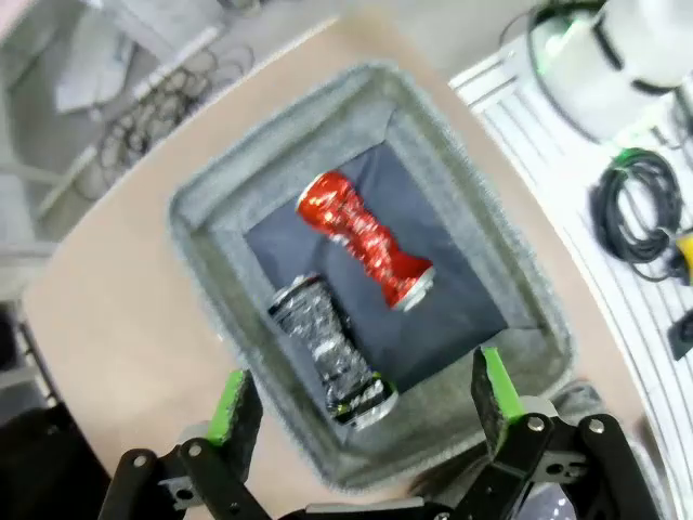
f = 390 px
Q1. How far is the spot at pixel (497, 259) from where the picture was taken, in centimetres? Tell me briefly.
A1. 32.4cm, roughly.

Q2. Which is the more faraway one, the spot at pixel (627, 486) or the spot at pixel (269, 245)? Tell me briefly.
A2. I'd go with the spot at pixel (269, 245).

Q3. the spot at pixel (35, 184) further from lens than the spot at pixel (86, 236)
A3. yes

Q4. Does the spot at pixel (531, 235) fall at a range of less than 60cm from the camera?
A4. yes

Q5. What's the z-distance of the spot at pixel (311, 256) from the camera, in centimetres? Tell me briefly.
A5. About 35.1cm from the camera.

